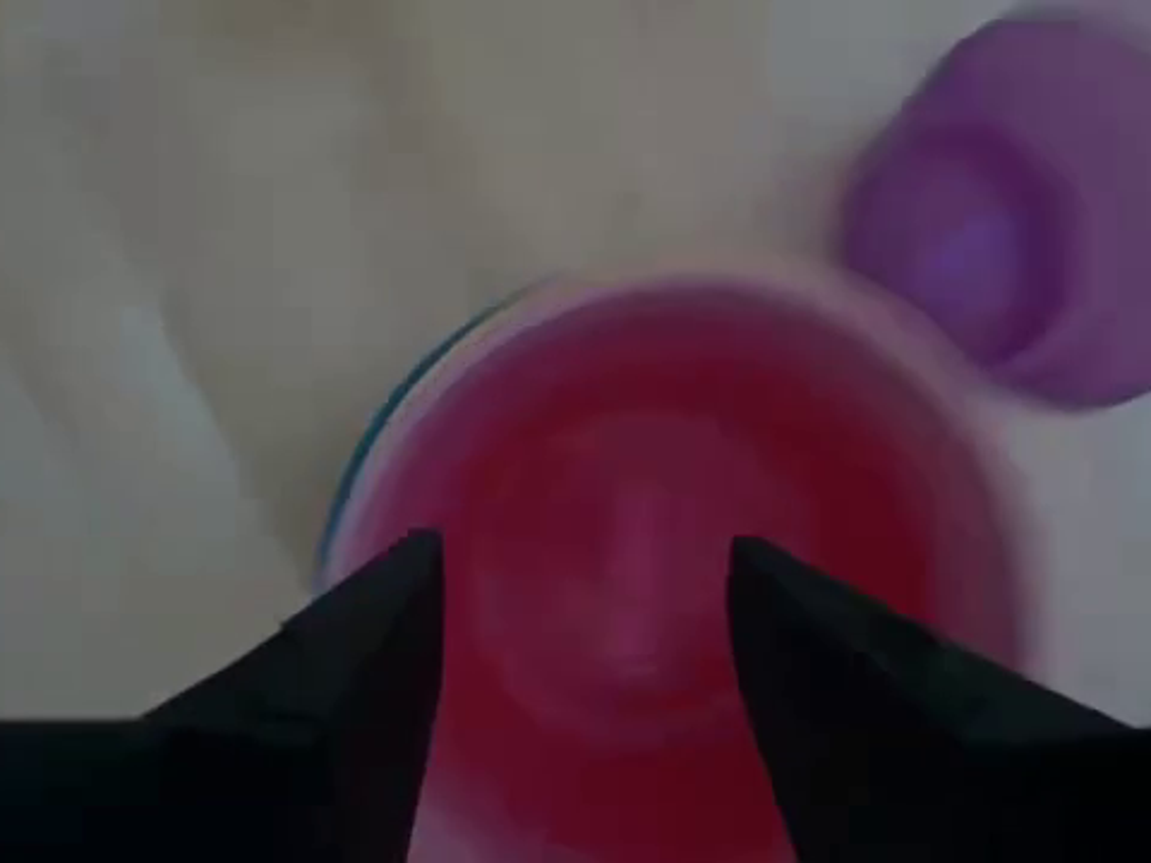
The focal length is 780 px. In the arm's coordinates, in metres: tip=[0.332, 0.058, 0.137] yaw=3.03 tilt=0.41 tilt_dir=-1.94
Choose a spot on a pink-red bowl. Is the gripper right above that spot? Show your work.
Pink-red bowl: at (698, 528)
Going straight down, the gripper lands at: (490, 511)
Gap right in the picture ≈ 0.053 m
Gap up in the picture ≈ -0.002 m
Picture right, in the arm's axes = (cos(yaw), sin(yaw)) = (cos(3.03), sin(3.03)) = (-0.994, 0.111)
Picture up, in the arm's axes = (-sin(yaw), cos(yaw)) = (-0.111, -0.994)
Move = gap right × picture right + gap up × picture up = 0.053 × (-0.994, 0.111) + (-0.002) × (-0.111, -0.994) = (-0.052, 0.008) m
New position = tip + move = (0.332, 0.058) + (-0.052, 0.008) = (0.280, 0.066) m
Distance to move = √((-0.052)² + 0.008²) = 0.053 m
Lined up (within 0.02 m)? 0.053 ≥ 0.02, so no
